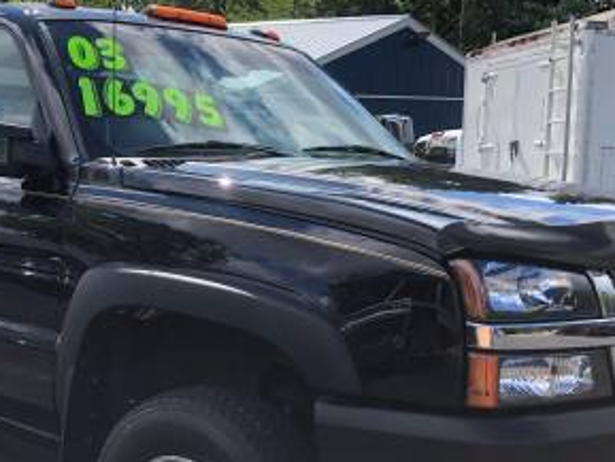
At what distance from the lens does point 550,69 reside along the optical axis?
1252 centimetres

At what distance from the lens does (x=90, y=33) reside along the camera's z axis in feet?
13.0

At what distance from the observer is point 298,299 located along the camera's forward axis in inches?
110

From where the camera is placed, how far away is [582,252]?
2.76m

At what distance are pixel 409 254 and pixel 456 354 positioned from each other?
0.85 feet

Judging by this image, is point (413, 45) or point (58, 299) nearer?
point (58, 299)

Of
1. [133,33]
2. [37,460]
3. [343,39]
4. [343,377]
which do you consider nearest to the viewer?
[343,377]

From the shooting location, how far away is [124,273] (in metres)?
3.18

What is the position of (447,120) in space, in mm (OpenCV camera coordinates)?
(3722, -2947, 31753)

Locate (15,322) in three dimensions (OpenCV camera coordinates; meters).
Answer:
(-0.93, 0.29, 3.62)

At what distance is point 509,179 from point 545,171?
8964 millimetres

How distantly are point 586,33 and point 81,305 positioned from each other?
9475 millimetres

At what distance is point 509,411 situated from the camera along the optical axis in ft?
8.63

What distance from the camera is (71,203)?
3.47 m

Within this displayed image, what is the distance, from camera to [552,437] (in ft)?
8.52

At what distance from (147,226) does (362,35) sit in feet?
87.3

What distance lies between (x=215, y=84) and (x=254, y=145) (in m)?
0.36

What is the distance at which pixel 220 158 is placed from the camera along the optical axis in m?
3.70

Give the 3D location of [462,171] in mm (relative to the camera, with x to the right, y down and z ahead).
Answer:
(514, -197, 3955)

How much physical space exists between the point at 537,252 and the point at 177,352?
1142 millimetres

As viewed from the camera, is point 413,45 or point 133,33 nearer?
point 133,33

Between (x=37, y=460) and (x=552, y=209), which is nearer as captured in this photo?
(x=552, y=209)

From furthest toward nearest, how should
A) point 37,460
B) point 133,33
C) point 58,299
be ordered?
point 37,460, point 133,33, point 58,299
